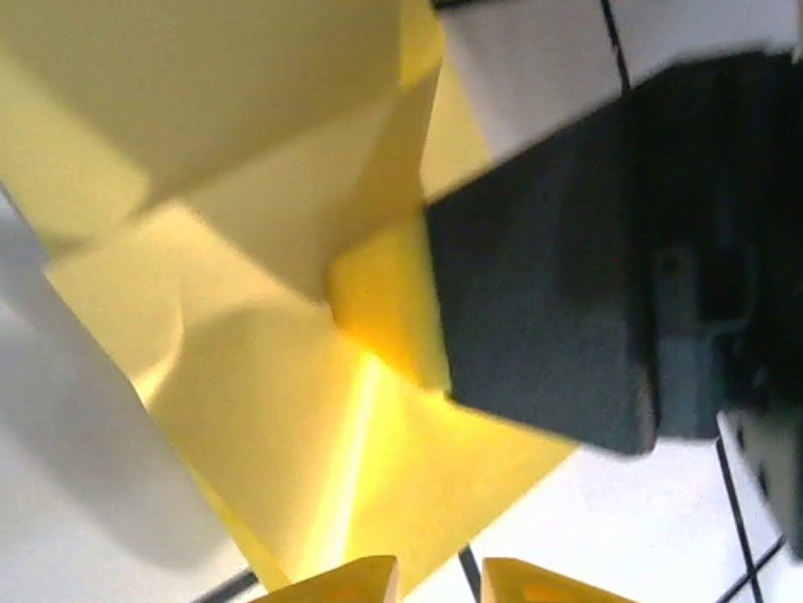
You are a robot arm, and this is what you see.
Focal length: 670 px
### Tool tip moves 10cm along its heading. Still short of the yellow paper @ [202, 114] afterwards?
no

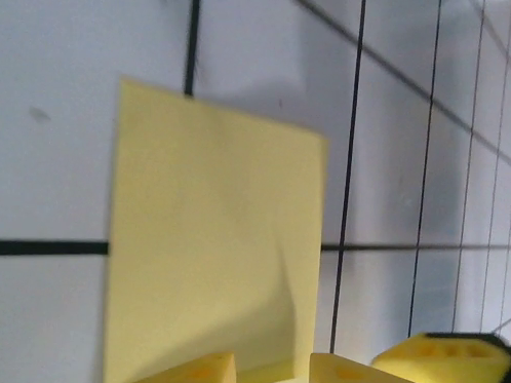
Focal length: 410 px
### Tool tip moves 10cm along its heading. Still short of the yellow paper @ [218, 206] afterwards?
no

